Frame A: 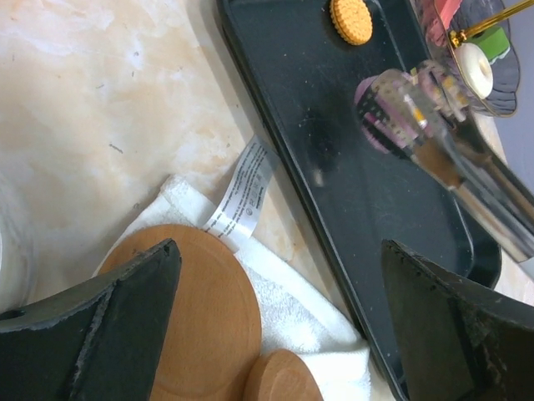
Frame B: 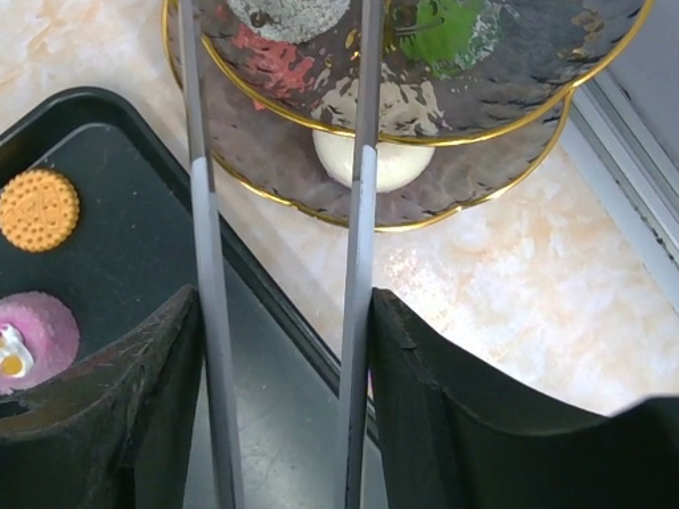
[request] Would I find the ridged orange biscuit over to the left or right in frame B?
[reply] left
